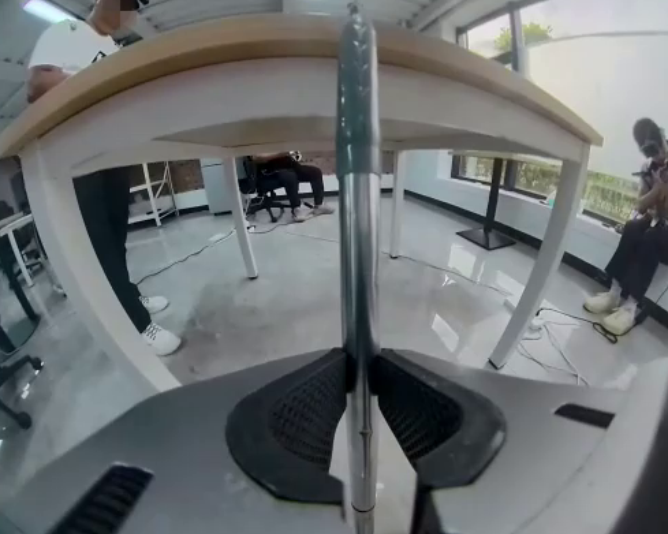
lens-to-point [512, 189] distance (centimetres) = 152.3
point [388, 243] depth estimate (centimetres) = 143.0
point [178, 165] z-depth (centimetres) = 240.5
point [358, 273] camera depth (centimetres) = 9.1
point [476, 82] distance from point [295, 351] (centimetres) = 78.8
